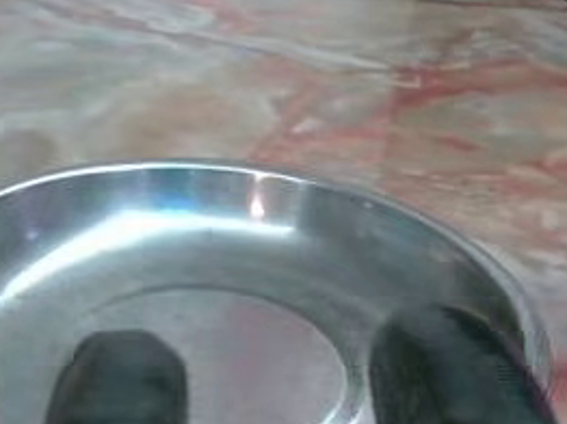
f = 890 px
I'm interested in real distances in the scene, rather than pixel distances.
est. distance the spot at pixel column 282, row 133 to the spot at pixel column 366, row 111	2.8 inches.
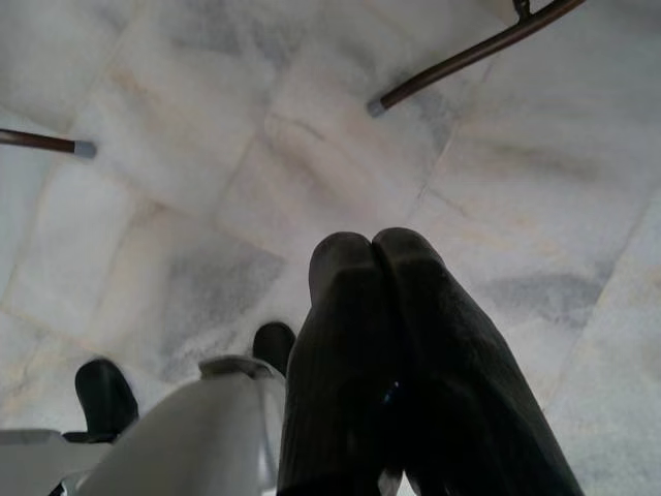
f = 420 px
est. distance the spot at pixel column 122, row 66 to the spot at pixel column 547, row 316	30.6 inches.
